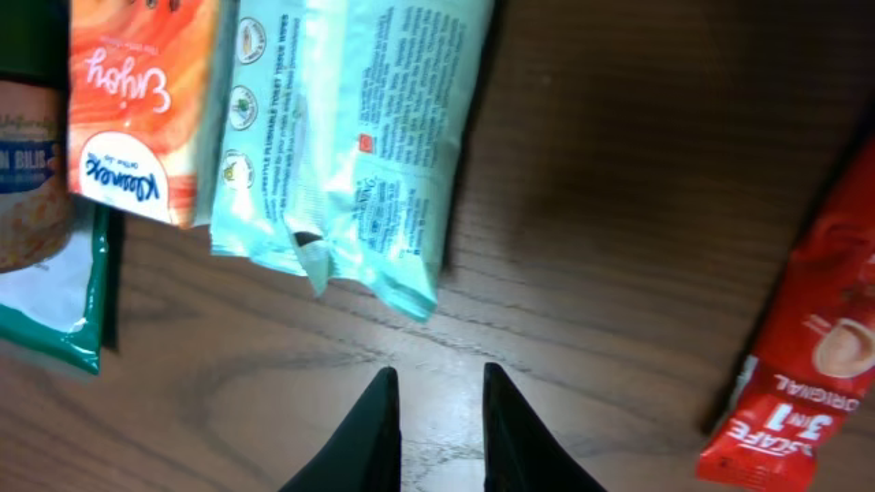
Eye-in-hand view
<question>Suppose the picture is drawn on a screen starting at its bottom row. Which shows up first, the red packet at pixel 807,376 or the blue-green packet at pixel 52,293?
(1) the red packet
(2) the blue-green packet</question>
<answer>1</answer>
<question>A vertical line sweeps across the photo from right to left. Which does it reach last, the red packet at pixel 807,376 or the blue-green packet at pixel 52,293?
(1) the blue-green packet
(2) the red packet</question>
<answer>1</answer>
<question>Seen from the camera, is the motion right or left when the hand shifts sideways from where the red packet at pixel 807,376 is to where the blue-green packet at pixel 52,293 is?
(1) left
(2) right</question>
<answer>1</answer>
